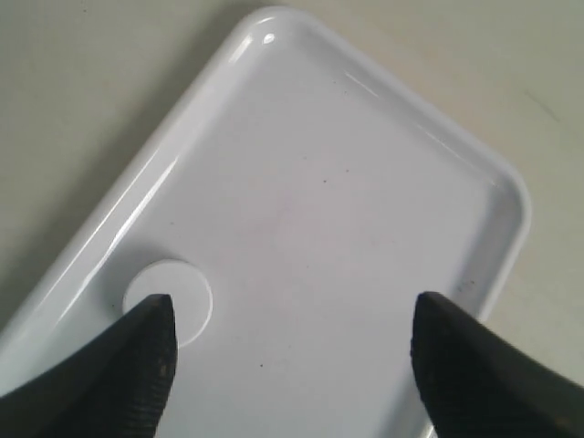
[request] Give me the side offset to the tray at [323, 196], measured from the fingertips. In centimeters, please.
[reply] 1.7 centimeters to the right
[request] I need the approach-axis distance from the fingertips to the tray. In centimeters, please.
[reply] Approximately 12.4 centimeters
